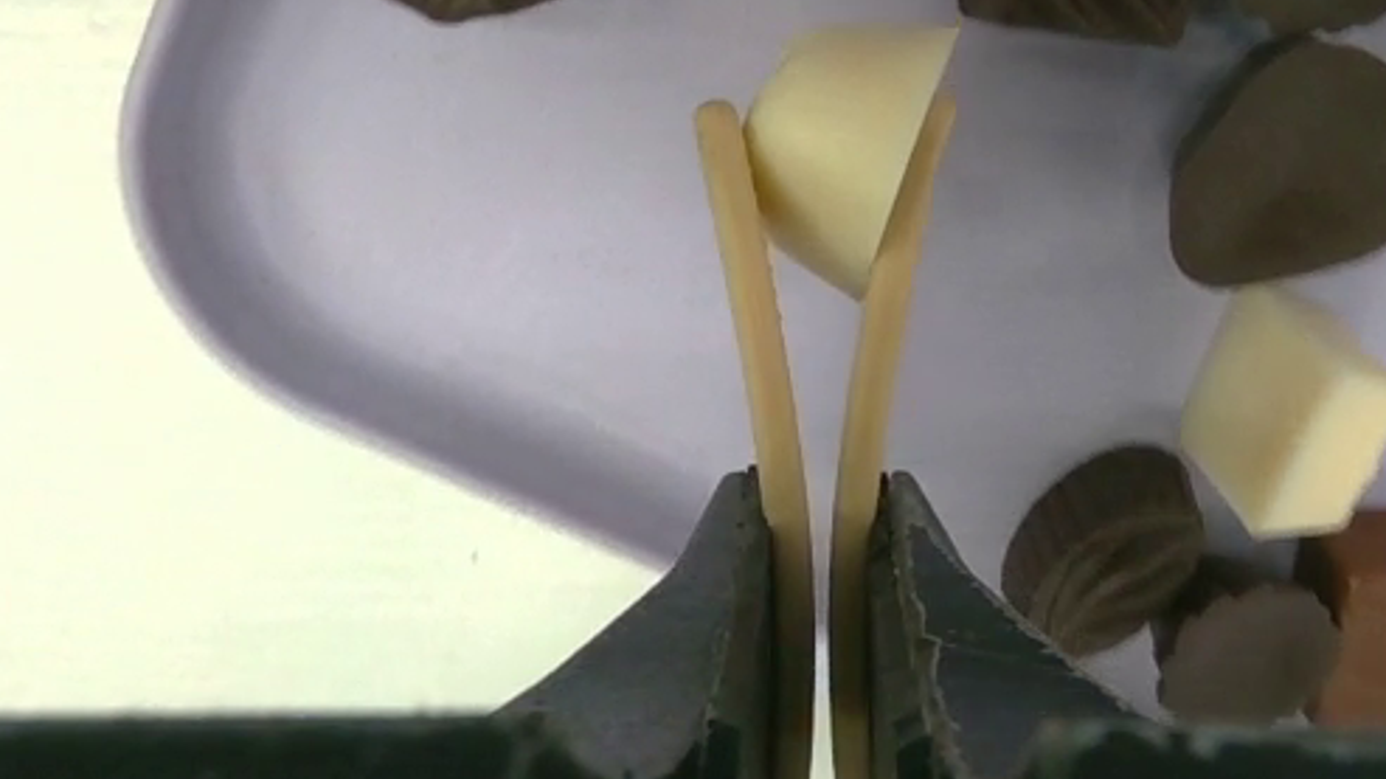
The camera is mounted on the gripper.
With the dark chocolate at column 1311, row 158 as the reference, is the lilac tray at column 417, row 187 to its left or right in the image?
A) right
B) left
B

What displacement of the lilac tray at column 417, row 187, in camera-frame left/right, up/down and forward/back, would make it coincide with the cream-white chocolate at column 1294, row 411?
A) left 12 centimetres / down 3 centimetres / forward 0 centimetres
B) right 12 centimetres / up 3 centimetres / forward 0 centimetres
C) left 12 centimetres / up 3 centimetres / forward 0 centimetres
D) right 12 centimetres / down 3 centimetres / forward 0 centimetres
D

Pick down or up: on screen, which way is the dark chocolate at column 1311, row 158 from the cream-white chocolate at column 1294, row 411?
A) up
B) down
A

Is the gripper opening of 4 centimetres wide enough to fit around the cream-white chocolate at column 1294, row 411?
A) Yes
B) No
A

